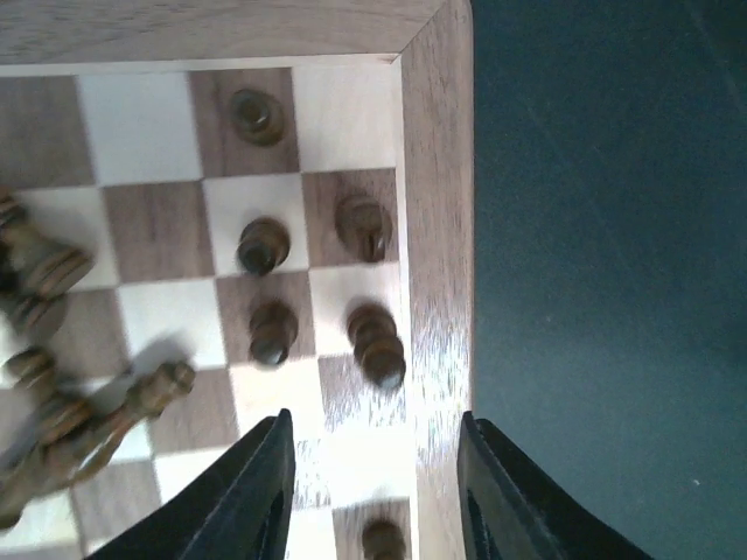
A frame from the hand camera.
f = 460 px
Q: Camera distance of the checkered wooden board at [128, 163]?
A. 134 mm
B. 217 mm
A: A
Q: Sighting down the gripper, is the checkered wooden board at [128, 163] within 40 mm of that line?
A. Yes
B. No
A: B
Q: Going 60 mm along the direction the fingers point: short of the dark pawn at [371, 329] still?
A. No
B. Yes
A: A
